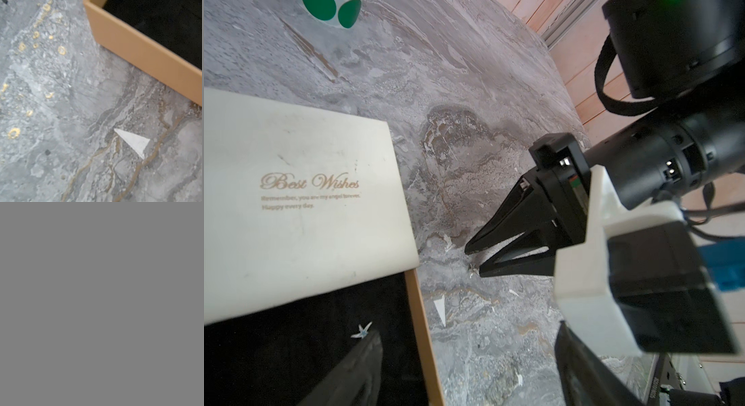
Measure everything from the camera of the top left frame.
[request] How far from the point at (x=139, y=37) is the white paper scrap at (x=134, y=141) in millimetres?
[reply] around 49 mm
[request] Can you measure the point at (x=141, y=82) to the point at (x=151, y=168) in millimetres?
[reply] around 43 mm
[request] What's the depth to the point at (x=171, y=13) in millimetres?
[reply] around 100 mm
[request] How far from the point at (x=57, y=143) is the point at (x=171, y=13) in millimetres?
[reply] around 83 mm
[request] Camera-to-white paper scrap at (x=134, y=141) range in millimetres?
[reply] around 107 mm
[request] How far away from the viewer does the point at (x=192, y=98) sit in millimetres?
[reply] around 100 mm
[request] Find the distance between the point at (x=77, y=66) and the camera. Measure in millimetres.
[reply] around 119 mm
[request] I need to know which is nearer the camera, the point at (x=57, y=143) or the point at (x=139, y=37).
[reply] the point at (x=139, y=37)
